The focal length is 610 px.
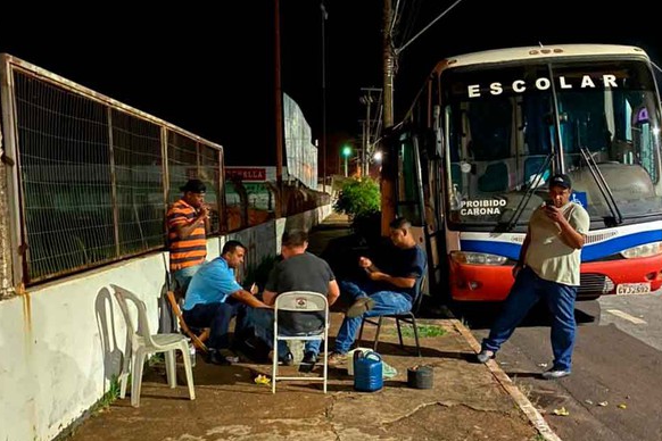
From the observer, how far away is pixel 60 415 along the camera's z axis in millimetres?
3960

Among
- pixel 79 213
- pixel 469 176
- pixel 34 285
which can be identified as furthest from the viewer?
pixel 469 176

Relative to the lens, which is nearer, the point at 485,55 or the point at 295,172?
the point at 485,55

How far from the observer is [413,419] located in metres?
4.44

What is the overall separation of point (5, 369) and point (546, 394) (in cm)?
401

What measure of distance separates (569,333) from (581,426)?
3.72ft

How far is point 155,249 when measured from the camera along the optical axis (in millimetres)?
6661

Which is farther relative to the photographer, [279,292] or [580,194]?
[580,194]

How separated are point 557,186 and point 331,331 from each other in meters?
3.08

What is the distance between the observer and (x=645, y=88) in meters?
6.94

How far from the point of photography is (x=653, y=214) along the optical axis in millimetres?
6808

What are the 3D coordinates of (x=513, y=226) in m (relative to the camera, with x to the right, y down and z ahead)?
(2.05, 0.07, 6.84)

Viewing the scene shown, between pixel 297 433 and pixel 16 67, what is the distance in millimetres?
2996

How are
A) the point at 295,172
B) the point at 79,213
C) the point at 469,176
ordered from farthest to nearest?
the point at 295,172 > the point at 469,176 > the point at 79,213

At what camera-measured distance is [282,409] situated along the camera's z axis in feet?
15.1

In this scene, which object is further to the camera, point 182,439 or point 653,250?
point 653,250

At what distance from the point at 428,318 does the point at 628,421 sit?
11.6ft

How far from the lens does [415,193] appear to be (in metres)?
8.86

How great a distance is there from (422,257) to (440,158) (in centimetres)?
159

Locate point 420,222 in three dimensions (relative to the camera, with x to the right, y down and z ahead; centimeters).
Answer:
(121, 2, 827)

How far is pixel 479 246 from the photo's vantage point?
6851 mm

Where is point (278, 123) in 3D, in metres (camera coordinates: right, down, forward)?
(-1.38, -2.54, 15.94)

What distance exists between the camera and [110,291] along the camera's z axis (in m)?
4.80
